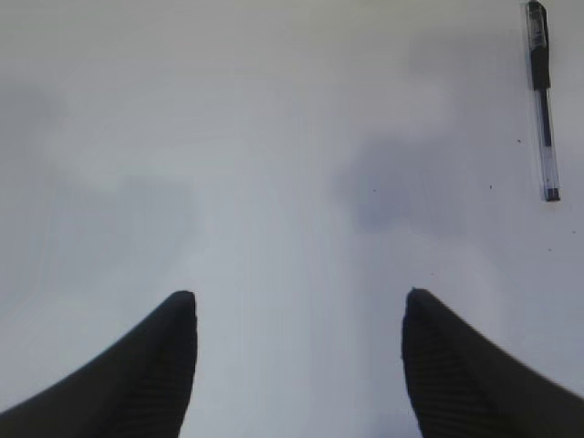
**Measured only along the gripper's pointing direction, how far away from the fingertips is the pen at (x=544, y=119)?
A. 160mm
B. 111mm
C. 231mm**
C

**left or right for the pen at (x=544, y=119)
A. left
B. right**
B

